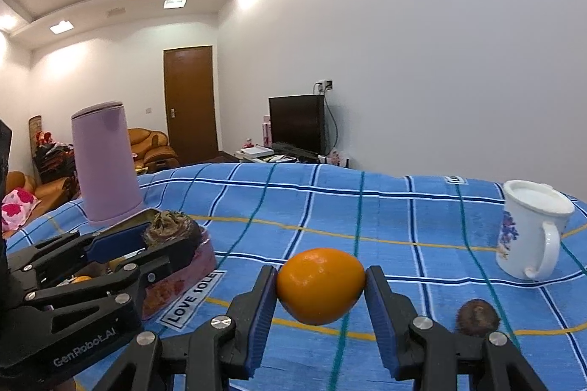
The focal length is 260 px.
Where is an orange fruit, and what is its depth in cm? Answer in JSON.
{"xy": [321, 291], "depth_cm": 10.2}
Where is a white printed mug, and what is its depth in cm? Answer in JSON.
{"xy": [533, 229], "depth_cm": 20.5}
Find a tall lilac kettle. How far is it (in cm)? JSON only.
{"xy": [104, 164], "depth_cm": 34.8}
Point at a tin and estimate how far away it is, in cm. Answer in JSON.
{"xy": [181, 280], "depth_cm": 23.4}
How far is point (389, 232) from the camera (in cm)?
34.6
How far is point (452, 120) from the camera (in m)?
1.134
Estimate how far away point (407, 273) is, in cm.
26.4
